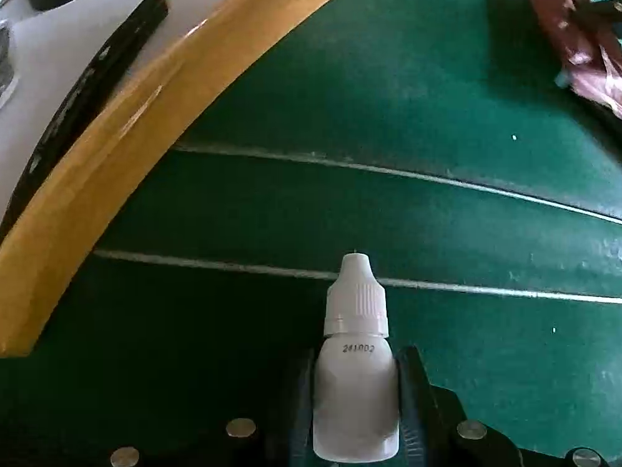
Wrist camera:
Q1. Quick one: is the small white dropper bottle under 0.044 meters wide?
A1. yep

Q2. What distance is there between the green felt table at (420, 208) and the dark red foil packet at (614, 89)? Answer in a sentence.
A2. The dark red foil packet lies at a distance from the green felt table of about 0.154 meters.

Q3. How far back from the lens is the small white dropper bottle? Answer in a sentence.
A3. The z-distance from the camera to the small white dropper bottle is 0.106 meters.

Q4. At what distance from the camera does the green felt table appear? Answer in a sentence.
A4. The camera is separated from the green felt table by 0.150 meters.

